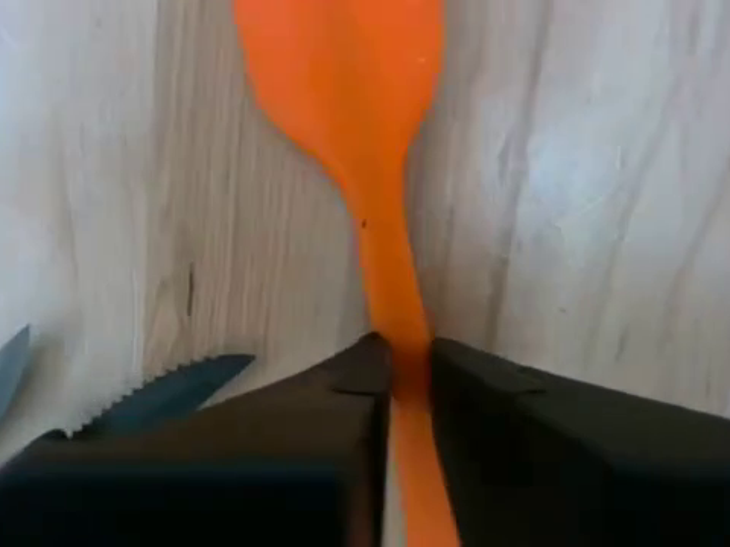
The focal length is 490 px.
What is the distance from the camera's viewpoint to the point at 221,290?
0.304ft

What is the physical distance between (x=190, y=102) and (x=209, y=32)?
0.01 metres

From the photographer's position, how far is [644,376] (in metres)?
0.09

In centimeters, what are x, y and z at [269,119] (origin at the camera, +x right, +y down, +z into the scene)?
(-1.7, -2.7, 8.6)

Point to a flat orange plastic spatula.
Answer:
(352, 91)

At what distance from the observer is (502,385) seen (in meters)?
0.07

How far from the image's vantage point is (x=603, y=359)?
93 millimetres

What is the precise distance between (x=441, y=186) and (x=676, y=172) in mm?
40

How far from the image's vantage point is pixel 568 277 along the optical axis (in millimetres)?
91

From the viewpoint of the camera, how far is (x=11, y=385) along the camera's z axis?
0.318 ft

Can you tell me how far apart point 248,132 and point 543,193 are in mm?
53

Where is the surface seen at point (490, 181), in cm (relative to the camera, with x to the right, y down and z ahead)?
(2.2, -1.6, 8.8)

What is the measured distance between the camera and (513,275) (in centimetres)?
9.2

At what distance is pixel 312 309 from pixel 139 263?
34 millimetres

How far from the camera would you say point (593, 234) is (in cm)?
8.8
